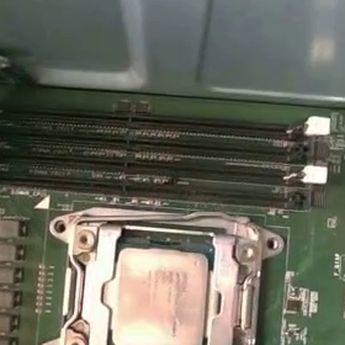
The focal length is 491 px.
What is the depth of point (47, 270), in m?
0.217
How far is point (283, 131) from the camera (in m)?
0.214
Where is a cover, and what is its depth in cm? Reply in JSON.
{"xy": [224, 288], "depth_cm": 20.8}
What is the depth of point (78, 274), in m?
0.211
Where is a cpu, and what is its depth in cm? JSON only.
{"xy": [158, 296], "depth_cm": 20.7}
